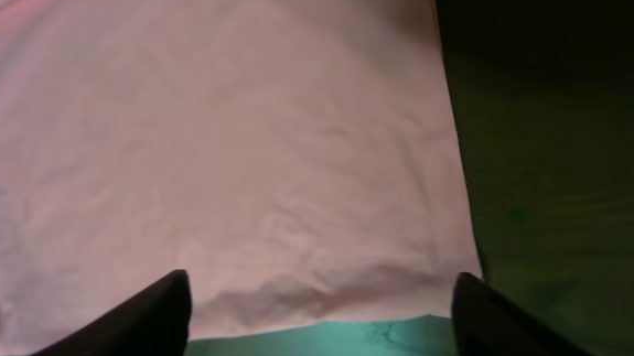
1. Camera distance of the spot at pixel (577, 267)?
20.9 cm
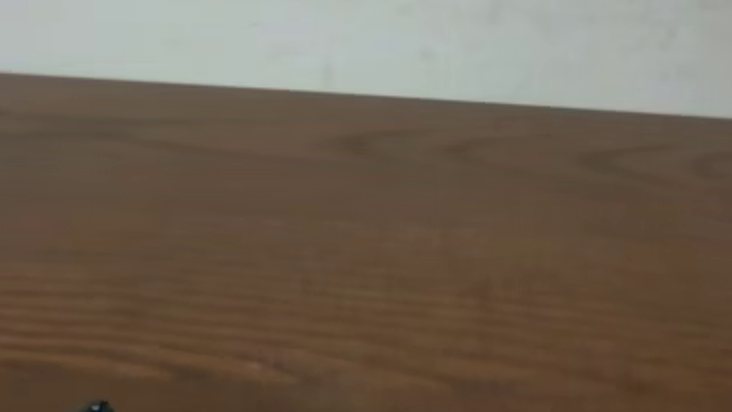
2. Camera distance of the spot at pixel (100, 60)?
62.3 cm
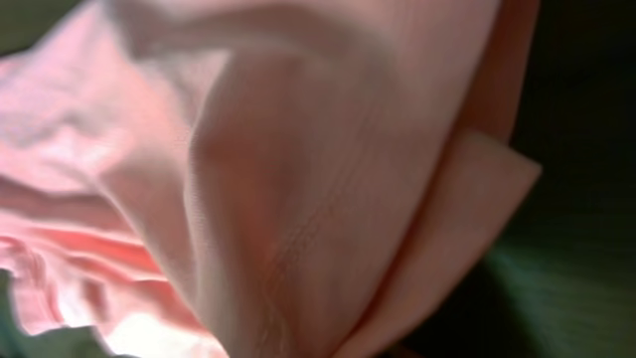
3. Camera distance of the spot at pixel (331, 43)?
9.3 cm
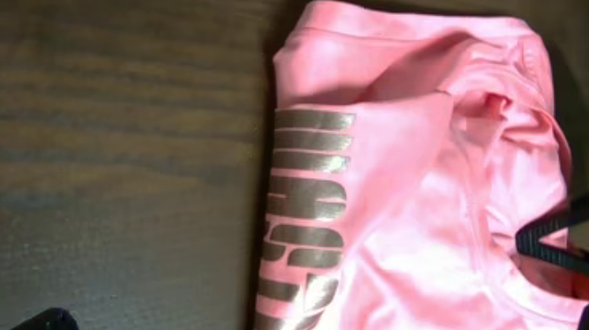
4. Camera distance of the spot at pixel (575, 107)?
41.7 cm
